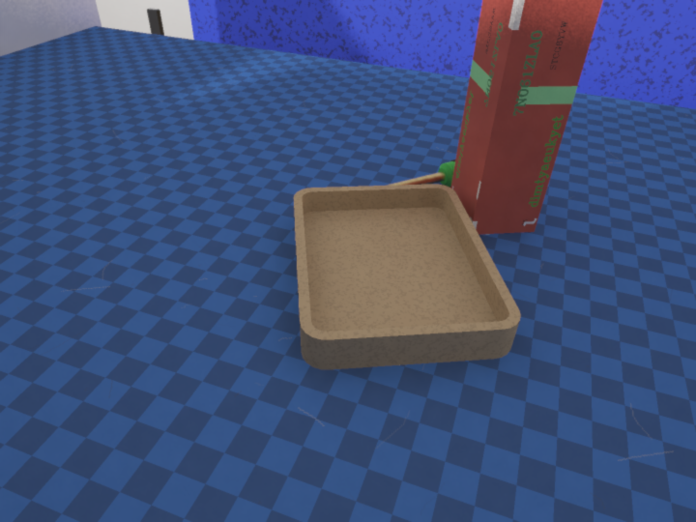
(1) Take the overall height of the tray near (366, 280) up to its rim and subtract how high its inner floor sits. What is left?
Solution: 1.5 cm
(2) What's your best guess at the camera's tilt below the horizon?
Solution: 38 degrees
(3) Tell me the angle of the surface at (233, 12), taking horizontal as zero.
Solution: 90 degrees
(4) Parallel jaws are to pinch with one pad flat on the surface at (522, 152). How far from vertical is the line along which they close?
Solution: 90 degrees
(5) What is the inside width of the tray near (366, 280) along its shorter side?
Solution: 9.5 cm
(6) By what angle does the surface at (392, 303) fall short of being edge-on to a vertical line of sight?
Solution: 90 degrees
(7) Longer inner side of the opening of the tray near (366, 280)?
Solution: 12.6 cm
